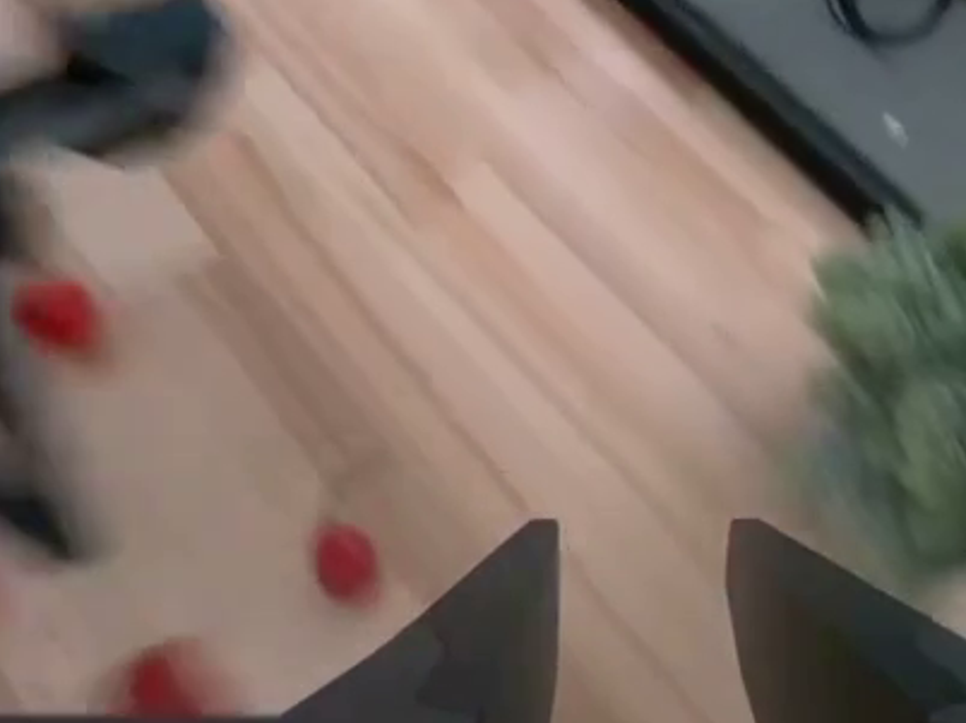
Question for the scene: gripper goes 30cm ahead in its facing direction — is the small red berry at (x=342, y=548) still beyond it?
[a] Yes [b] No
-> b
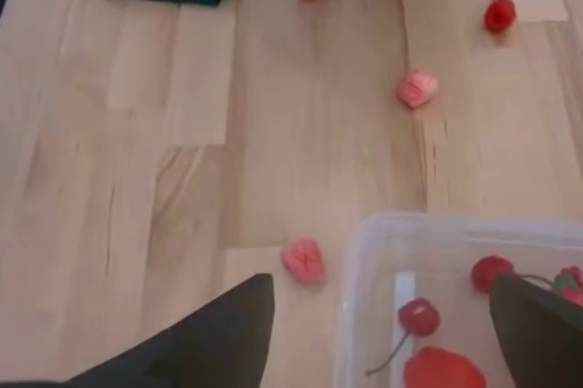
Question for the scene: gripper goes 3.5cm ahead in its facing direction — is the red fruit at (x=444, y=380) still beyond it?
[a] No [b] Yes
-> b
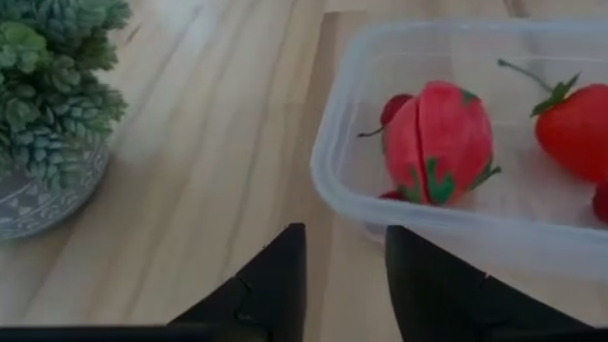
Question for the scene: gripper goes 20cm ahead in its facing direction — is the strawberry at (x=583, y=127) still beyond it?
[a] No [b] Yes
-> a
